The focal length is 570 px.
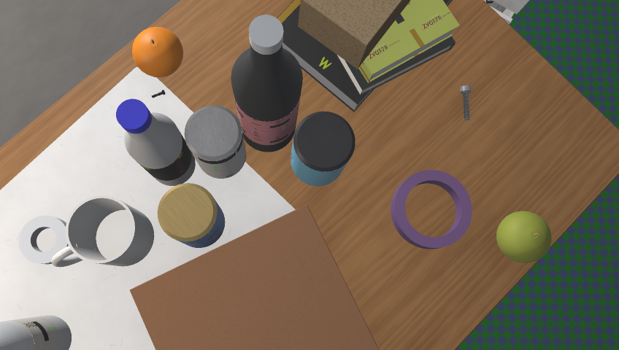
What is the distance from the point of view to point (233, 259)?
2.266 feet

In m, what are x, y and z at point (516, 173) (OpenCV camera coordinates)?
(0.289, -0.003, 0.802)

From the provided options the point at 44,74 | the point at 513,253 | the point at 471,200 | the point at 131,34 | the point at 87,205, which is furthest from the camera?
the point at 131,34

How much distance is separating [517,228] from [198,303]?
1.337 feet

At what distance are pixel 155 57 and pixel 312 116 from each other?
0.733 feet

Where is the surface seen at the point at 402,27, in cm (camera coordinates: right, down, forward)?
(11.9, -18.9, 73.3)

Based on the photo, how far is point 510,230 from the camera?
733mm

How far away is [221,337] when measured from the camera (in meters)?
0.673

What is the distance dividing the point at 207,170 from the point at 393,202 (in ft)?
0.815

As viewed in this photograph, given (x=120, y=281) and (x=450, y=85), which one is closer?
(x=120, y=281)

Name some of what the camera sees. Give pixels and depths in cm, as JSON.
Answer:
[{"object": "mug", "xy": [106, 234], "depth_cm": 74.4}, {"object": "bolt", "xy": [465, 93], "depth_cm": 80.8}, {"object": "can", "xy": [191, 215], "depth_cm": 63.9}]

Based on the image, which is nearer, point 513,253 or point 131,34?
point 513,253

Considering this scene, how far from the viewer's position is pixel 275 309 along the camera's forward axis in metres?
0.683

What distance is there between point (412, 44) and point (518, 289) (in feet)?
3.658

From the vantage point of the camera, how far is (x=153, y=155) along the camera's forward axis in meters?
0.616

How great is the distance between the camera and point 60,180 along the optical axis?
0.757 meters

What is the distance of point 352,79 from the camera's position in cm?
76.8

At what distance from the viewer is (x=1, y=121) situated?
121.5cm
